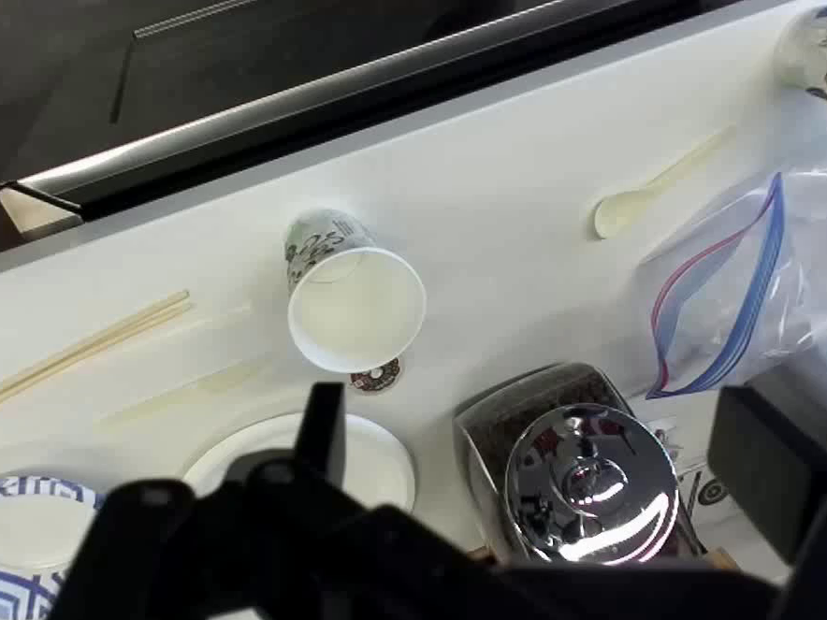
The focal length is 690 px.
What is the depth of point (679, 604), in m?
0.09
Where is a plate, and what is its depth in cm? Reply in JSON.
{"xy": [3, 531], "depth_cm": 56.1}
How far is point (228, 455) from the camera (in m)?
0.58
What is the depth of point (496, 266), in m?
0.57
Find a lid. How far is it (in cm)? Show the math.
Location: (589, 478)
Endpoints: (505, 483), (676, 483)
Size in pixels = 676 - 505 = 171 px
Actual size ~ 13.3 cm
Distance = focal length * actual size / size in pixels = 690 * 13.3 / 171 = 53.7 cm
